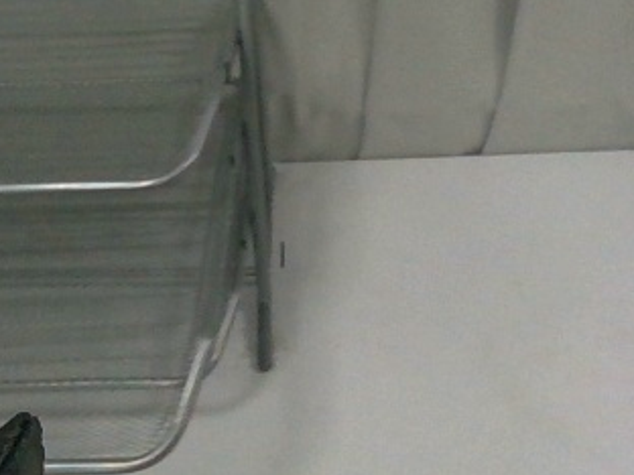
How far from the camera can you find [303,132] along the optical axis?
2.399ft

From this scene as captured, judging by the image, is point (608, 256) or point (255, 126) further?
point (608, 256)

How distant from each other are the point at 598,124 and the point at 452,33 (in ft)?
0.550

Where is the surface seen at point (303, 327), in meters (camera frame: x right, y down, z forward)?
(-0.009, 0.061, 0.552)

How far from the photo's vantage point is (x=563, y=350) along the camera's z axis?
0.531 metres

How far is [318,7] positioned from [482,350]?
313mm

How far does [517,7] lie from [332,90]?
0.546 feet

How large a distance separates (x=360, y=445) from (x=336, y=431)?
17 mm

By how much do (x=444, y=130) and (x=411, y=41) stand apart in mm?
93

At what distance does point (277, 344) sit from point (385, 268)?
0.119 meters

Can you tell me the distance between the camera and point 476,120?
0.731m

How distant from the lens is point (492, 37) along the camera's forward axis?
2.252 ft

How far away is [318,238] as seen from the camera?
2.150ft

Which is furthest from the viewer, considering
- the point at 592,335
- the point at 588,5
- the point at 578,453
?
the point at 588,5

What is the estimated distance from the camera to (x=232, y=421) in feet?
1.563

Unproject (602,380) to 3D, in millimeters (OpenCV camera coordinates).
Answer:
(175, 88, 506)

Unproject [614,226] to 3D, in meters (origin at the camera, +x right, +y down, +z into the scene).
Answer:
(0.241, -0.009, 0.667)

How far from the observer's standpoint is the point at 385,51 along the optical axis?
2.249ft

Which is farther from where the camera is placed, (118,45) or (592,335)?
(118,45)

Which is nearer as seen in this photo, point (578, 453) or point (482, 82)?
point (578, 453)

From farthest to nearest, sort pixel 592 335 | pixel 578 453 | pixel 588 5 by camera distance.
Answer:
1. pixel 588 5
2. pixel 592 335
3. pixel 578 453

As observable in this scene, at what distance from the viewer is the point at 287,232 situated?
0.666 meters

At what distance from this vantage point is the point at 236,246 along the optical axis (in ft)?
1.579
